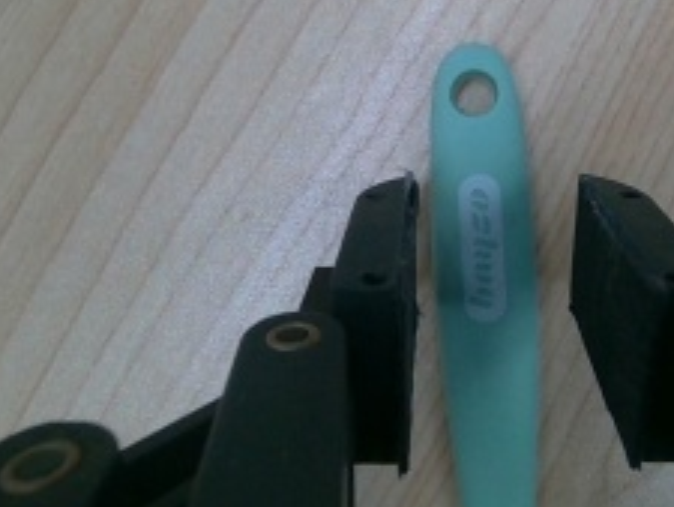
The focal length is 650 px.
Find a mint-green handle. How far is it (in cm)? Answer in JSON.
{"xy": [483, 217], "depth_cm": 11.0}
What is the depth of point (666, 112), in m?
0.12
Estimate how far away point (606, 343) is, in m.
0.09
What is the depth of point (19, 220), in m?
0.12
